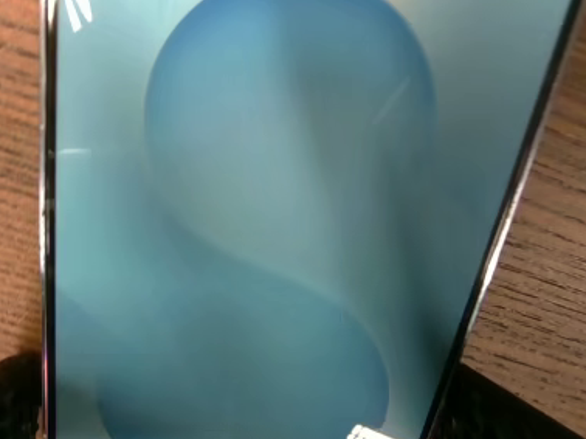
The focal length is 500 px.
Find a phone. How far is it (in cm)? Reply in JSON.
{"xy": [299, 70], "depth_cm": 7.2}
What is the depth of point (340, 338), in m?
0.087
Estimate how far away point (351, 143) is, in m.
0.076
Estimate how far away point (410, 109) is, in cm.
7.4
